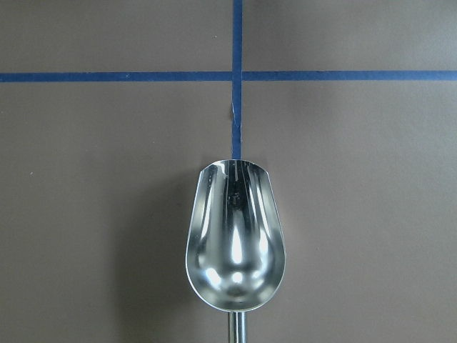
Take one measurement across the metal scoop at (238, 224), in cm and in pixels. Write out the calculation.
Actual size ≈ 15.9 cm
Edge pixels: (229, 321), (245, 161)
Size in the image = √((245 − 229)² + (321 − 161)²) = 161 px
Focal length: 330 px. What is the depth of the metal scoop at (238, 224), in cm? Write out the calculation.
Distance = focal length × actual size / size in the image = 330 × 15.9 / 161 = 32.6 cm
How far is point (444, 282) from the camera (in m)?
0.354
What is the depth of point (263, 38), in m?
0.350
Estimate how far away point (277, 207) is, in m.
0.356
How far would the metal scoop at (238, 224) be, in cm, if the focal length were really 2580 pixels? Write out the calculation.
Distance = focal length × actual size / size in the image = 2580 × 15.9 / 161 = 254.8 cm
